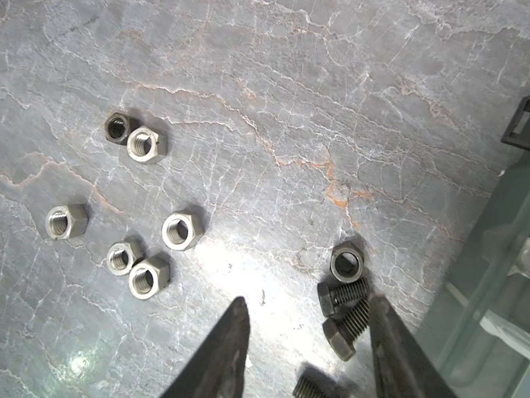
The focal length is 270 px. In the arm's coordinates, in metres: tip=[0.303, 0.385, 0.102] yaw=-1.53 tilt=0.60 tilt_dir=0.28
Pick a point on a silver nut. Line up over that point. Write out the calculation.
Silver nut: pixel (68, 217)
Spot straight below the gripper: (324, 259)
Offset right in the picture ≈ -0.192 m
Offset up in the picture ≈ 0.023 m
Picture right, in the arm's axes = (cos(yaw), sin(yaw)) = (cos(-1.53), sin(-1.53)) = (0.041, -0.999)
Picture up, in the arm's axes = (-sin(yaw), cos(yaw)) = (0.999, 0.041)
Move = offset right · picture right + offset up · picture up = -0.192 · (0.041, -0.999) + 0.023 · (0.999, 0.041) = (0.015, 0.193) m
New position = tip + move = (0.303, 0.385) + (0.015, 0.193) = (0.318, 0.578) m
Distance to move = √(0.015² + 0.193²) = 0.194 m
Lined up already (within 0.02 m)? 0.194 ≥ 0.02, so no
